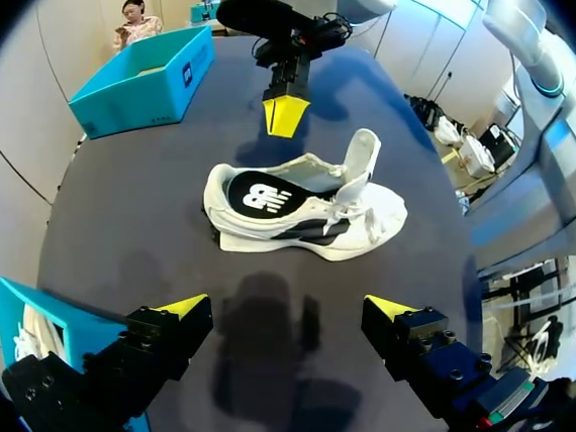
Quick one: the surface at (312, 270) or the surface at (363, 134), which is farther out from the camera?
(a) the surface at (363, 134) (b) the surface at (312, 270)
Answer: (b) the surface at (312, 270)
In this picture, how far from the camera is the surface at (393, 181)?
(a) 38.4 cm (b) 19.5 cm
Answer: (a) 38.4 cm
Guess how far the surface at (291, 251) is from the lens.
(a) 20.0 cm (b) 30.2 cm
Answer: (b) 30.2 cm
How far do you reckon the surface at (119, 239) is from the surface at (357, 229)?
(a) 37.0 cm (b) 12.0 cm (c) 21.1 cm
Answer: (a) 37.0 cm
